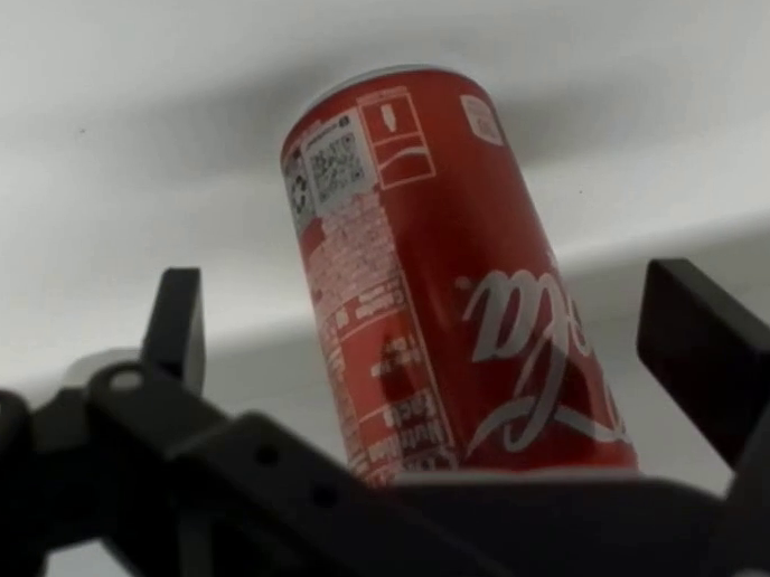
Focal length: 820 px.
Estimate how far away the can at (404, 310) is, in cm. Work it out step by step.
Actual size ≈ 5.5 cm
Edge pixels: (322, 344), (551, 251)
Apparent size = √((551 - 322)² + (344 - 251)²) = 247 px
Distance from the camera = focal length · actual size / apparent size = 820 · 5.5 / 247 = 18.3 cm
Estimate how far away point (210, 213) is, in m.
0.240
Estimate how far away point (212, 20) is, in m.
0.173
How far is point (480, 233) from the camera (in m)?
0.176
